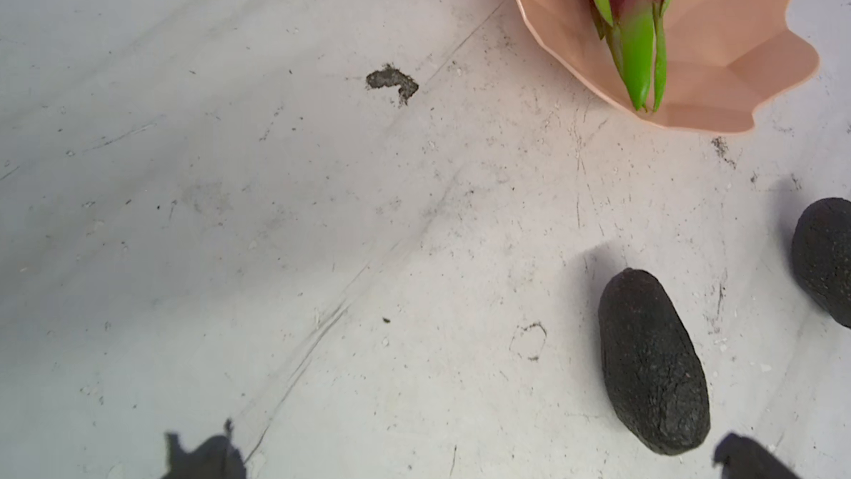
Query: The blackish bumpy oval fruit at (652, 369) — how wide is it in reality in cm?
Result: approx. 5.0 cm
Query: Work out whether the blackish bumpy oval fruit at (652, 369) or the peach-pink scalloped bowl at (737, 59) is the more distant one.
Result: the peach-pink scalloped bowl
